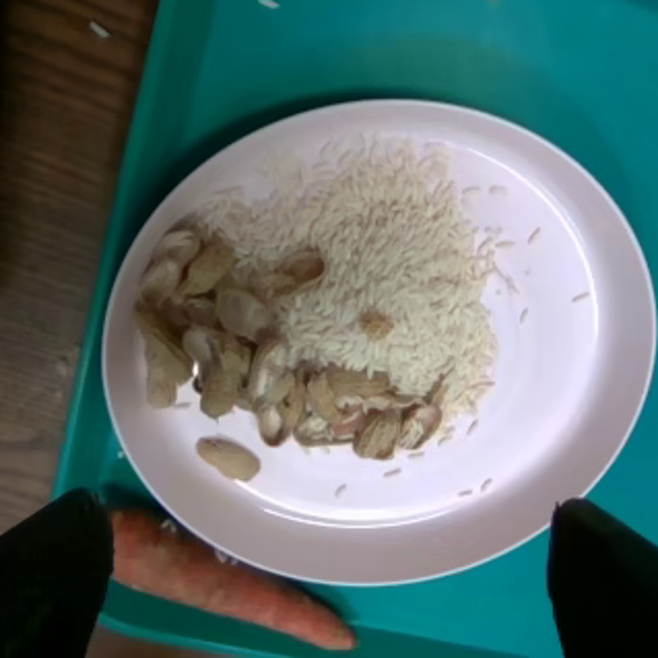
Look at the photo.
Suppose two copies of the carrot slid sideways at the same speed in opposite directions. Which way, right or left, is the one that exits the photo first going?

Left

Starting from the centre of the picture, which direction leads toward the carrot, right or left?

Left

